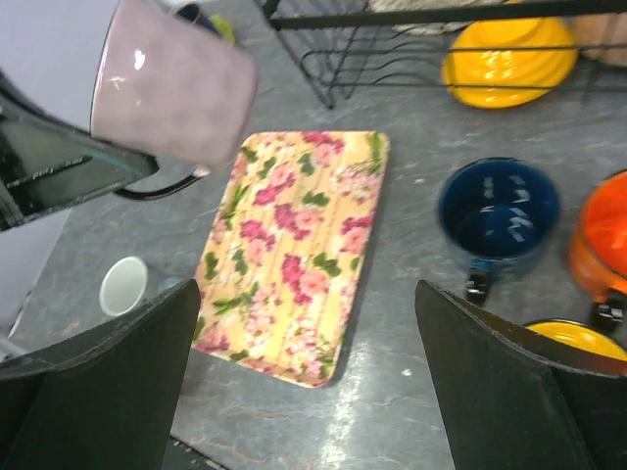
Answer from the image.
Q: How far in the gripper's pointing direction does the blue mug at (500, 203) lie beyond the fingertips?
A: 168 mm
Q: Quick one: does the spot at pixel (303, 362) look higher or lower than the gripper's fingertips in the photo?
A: Lower
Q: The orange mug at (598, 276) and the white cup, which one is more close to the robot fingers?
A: The orange mug
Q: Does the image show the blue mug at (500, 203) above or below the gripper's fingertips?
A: Above
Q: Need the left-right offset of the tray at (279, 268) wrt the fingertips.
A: 35 mm to the left
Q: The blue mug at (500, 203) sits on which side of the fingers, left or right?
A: Right
